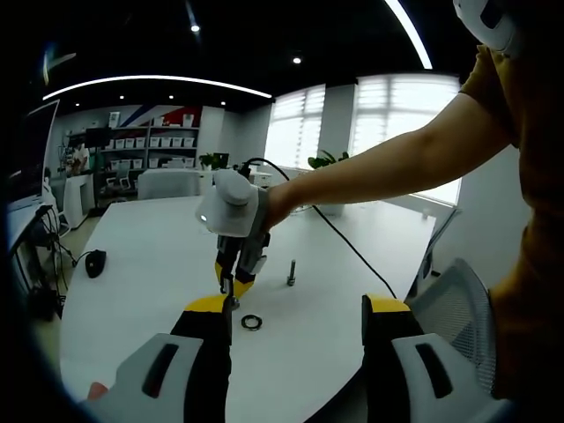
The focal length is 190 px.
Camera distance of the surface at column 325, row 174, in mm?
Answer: 258 millimeters.
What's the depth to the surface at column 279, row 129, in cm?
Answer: 405.4 centimeters.
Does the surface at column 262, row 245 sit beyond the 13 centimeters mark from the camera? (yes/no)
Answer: Yes.
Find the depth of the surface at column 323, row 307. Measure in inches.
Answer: 12.8 inches.
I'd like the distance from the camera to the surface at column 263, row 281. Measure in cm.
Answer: 39.0 centimeters.
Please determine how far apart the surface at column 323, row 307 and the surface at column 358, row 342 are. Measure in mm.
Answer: 101 millimeters.
